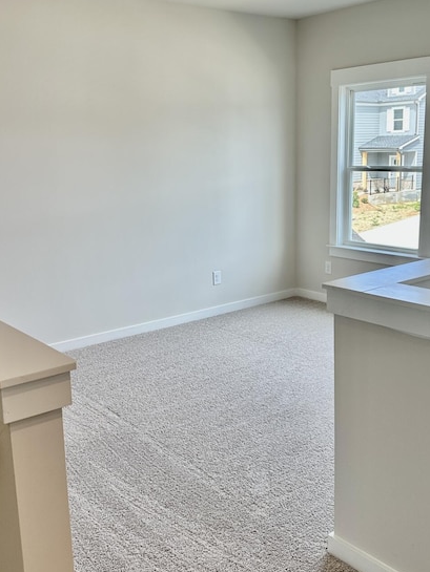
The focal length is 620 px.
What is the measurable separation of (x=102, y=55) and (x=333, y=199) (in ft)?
7.82

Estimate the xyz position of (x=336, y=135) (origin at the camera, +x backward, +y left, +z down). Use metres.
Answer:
(-5.45, -1.09, -1.35)

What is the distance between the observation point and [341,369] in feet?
7.07

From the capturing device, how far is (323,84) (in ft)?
18.0

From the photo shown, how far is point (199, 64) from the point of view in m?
5.03

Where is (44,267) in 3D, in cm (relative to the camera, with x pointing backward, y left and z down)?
(-446, 122, -14)

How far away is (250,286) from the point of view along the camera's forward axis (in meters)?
5.77

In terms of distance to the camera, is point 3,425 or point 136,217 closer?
point 3,425

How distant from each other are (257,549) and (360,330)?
37.4 inches

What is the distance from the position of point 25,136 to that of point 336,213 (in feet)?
9.14

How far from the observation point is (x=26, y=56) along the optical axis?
4.16m

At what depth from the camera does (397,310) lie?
1920mm

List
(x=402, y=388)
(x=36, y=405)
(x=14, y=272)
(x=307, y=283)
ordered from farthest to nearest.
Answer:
(x=307, y=283)
(x=14, y=272)
(x=402, y=388)
(x=36, y=405)

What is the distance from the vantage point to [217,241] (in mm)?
5420

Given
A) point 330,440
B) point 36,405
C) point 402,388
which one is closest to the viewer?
point 36,405

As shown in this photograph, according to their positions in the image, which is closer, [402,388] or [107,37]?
[402,388]

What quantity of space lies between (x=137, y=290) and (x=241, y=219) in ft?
3.96

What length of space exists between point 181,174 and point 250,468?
280 cm

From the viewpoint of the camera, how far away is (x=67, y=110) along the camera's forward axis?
439cm

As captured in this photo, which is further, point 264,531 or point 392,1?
point 392,1

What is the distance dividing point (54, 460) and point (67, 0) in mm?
3822

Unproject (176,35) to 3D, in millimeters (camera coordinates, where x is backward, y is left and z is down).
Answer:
(-4843, 308, -1997)

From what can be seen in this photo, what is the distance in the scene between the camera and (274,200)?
579 centimetres
